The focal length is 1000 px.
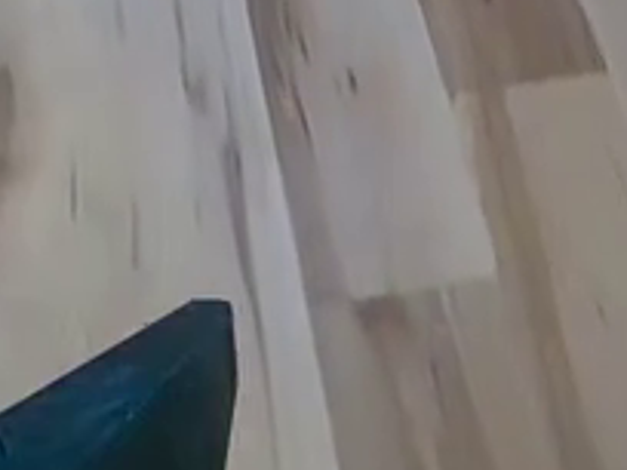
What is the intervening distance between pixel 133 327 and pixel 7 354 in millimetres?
25

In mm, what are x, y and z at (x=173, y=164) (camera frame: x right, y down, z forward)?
(-31, -16, 232)

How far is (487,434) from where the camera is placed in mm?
207

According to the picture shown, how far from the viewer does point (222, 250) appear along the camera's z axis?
22.3 cm

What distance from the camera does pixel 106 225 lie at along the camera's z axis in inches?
8.85

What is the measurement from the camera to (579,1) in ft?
0.846

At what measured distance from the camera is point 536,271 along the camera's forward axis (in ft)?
0.732

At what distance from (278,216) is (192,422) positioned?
136 millimetres

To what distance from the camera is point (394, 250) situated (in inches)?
8.84

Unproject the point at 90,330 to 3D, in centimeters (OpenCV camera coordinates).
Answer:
(-4.6, 1.9, 21.4)

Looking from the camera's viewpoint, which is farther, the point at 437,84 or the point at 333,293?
the point at 437,84

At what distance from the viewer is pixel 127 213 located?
226mm

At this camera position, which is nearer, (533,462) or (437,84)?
(533,462)

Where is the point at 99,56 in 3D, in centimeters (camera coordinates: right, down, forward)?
(-5.1, -4.3, 24.4)

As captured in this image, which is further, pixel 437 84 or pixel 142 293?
pixel 437 84

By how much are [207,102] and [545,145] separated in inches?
3.23

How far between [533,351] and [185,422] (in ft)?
0.449

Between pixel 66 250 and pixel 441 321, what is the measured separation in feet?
0.271

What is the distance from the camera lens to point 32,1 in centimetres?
25.0

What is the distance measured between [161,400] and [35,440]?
1.2 cm

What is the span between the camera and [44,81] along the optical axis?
24.1cm
